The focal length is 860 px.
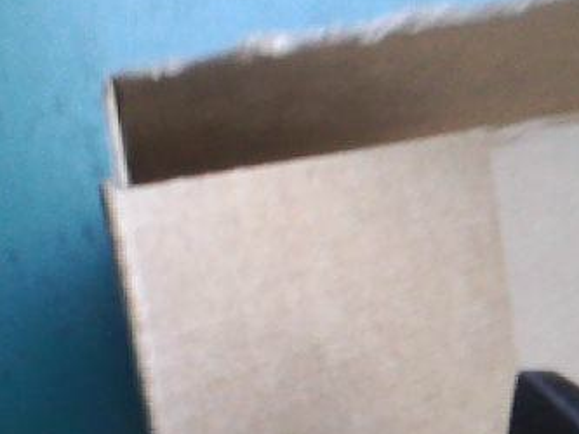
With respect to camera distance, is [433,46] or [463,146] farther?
[463,146]

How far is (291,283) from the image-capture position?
158mm

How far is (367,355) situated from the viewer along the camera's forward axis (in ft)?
0.556

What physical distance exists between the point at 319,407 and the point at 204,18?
0.419 ft

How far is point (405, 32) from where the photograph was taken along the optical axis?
157 mm

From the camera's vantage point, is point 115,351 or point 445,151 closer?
point 445,151

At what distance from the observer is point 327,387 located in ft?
0.531

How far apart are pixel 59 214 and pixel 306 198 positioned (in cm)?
10.2

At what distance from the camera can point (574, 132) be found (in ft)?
0.864

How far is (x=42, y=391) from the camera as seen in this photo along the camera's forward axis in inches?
9.31

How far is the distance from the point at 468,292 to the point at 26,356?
0.123m

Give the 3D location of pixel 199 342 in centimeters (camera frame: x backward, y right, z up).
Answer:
(-14.3, -1.5, -2.1)

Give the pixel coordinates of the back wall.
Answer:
[376,87]

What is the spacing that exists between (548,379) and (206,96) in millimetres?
85

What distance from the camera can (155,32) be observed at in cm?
24.1

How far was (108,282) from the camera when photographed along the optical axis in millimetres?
239

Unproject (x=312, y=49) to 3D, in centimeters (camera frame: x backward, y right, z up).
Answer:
(-15.4, 0.4, 3.0)
